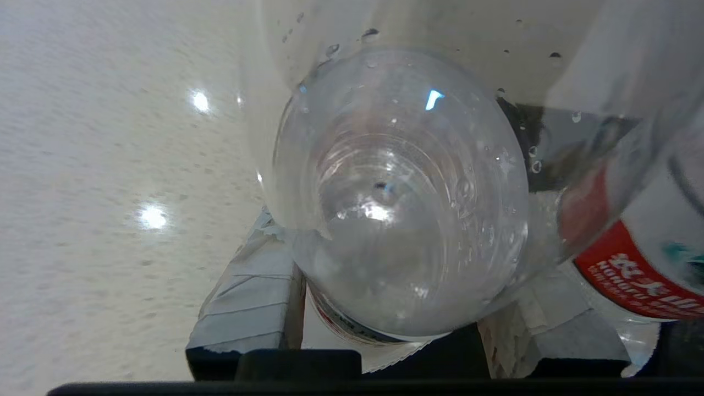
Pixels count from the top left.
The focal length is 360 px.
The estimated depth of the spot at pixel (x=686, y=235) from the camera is 10.0 cm.
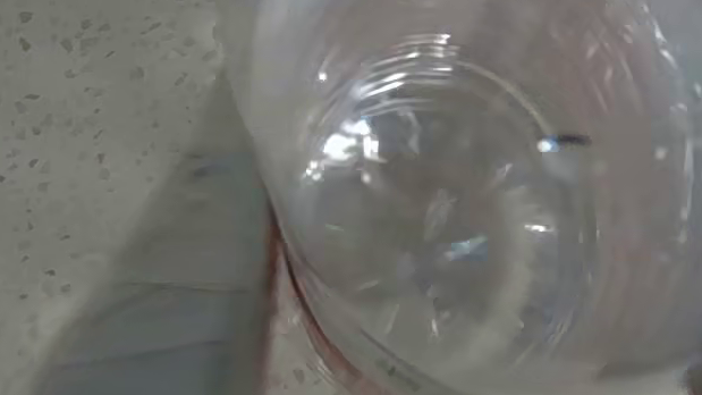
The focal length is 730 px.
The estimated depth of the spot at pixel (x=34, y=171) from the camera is 17.7 cm.
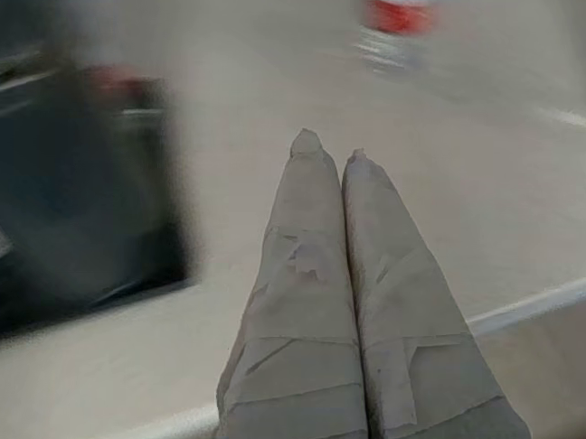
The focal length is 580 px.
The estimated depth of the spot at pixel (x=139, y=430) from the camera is 39.5 cm.
